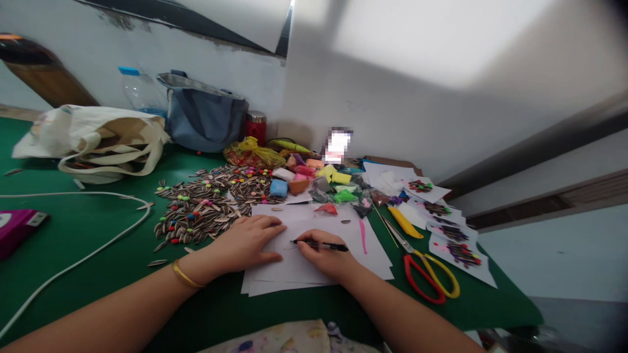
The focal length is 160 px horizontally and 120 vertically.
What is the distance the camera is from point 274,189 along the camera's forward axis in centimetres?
41.4

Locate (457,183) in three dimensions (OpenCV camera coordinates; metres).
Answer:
(0.734, 0.030, 0.766)

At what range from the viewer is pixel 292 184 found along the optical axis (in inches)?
17.04

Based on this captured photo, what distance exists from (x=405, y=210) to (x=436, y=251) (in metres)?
0.148

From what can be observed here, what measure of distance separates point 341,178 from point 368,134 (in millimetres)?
239

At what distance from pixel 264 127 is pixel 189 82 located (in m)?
0.221

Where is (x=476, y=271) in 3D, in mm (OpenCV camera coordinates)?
(413, 301, 382)

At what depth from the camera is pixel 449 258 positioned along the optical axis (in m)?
0.393

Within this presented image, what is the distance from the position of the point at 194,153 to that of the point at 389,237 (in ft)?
2.166

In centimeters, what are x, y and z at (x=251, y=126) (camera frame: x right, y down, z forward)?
(-16.4, -20.6, 45.9)

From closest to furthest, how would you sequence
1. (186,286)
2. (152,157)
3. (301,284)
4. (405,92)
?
(186,286) < (301,284) < (152,157) < (405,92)

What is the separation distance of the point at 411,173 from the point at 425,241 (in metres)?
0.317

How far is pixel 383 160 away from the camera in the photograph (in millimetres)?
659

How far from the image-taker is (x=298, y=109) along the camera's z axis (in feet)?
1.591

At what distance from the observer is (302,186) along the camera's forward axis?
43.8 cm

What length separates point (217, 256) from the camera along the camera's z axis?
0.225 metres

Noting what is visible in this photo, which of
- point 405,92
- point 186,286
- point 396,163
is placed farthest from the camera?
point 396,163

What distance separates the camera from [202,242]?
0.996 ft

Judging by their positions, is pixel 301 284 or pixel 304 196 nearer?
pixel 301 284

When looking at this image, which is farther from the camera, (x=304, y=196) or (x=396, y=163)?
(x=396, y=163)

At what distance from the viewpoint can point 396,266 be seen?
1.151ft

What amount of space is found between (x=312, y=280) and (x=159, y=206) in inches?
14.85

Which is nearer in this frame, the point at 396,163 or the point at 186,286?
the point at 186,286
